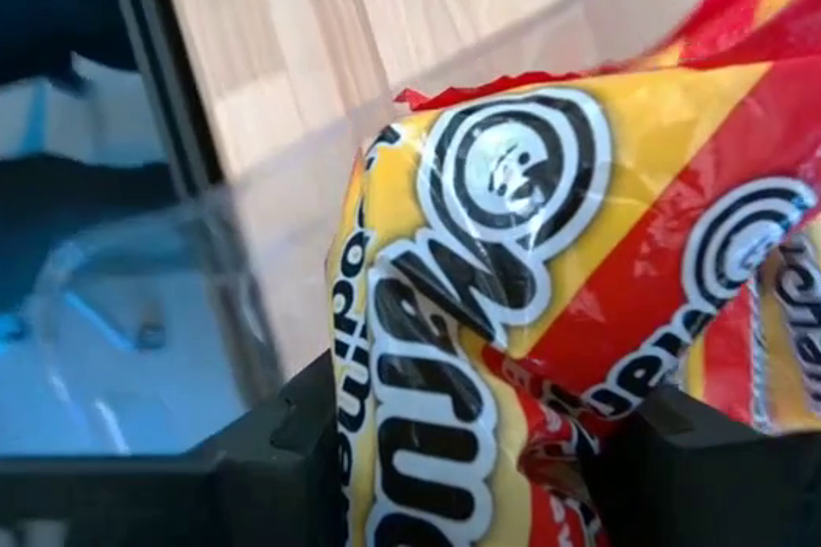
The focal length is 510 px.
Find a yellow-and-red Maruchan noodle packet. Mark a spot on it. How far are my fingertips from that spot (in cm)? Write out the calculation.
Where the fingertips would meet: pixel (451, 352), depth ≈ 10.9 cm
Yellow-and-red Maruchan noodle packet: pixel (571, 207), depth ≈ 6.2 cm
Forward = object depth - fingertip depth = 6.2 - 10.9 = -4.7 cm
Right of the fingertips ≈ 1.0 cm
Down from the fingertips ≈ -2.6 cm
Total distance = √(forward² + right² + down²) = √((-4.7)² + 1.0² + (-2.6)²) = 5.5 cm
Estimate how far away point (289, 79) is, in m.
0.256
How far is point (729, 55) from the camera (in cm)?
6.1
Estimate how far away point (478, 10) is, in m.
0.234
